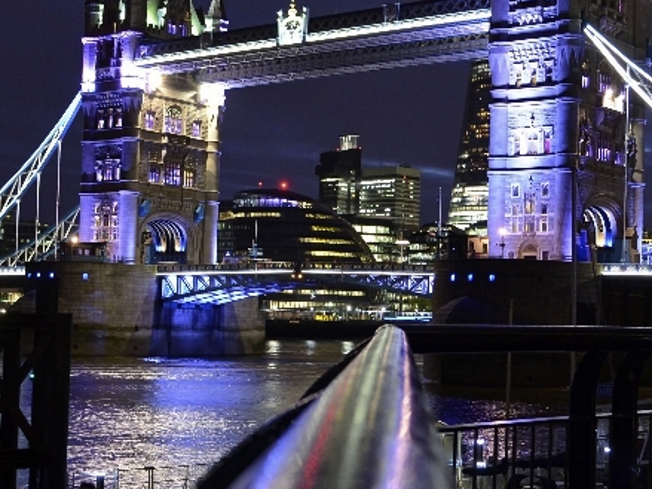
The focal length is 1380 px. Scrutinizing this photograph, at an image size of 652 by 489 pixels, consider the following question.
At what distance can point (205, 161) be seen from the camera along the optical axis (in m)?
68.0

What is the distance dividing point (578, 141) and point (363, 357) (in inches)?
1771

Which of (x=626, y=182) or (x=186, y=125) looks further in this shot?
(x=186, y=125)

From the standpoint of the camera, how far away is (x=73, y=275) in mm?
60258

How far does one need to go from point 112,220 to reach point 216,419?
32.3 m

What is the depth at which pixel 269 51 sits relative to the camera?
56.9m

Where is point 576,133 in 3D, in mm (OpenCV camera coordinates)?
(8383, -3723, 45552)

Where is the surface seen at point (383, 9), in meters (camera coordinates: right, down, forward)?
(2.12, -8.65, 50.63)

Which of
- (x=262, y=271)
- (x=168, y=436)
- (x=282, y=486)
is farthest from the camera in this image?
(x=262, y=271)

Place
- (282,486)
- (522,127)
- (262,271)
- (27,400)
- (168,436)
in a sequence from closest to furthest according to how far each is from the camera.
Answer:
(282,486) < (168,436) < (27,400) < (522,127) < (262,271)

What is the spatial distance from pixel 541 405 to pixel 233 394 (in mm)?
9824

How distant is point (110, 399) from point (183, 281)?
2168 centimetres

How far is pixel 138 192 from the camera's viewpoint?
211 feet

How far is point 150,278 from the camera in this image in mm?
61933

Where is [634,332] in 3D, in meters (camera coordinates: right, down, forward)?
(0.90, 0.26, 3.99)

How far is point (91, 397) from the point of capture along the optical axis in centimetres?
4015

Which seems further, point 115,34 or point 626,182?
point 115,34

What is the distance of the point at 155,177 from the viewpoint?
6546cm

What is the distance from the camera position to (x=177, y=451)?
28400mm

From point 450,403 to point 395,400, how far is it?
37.1 meters

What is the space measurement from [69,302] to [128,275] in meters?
2.78

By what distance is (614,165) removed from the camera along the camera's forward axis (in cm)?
4734
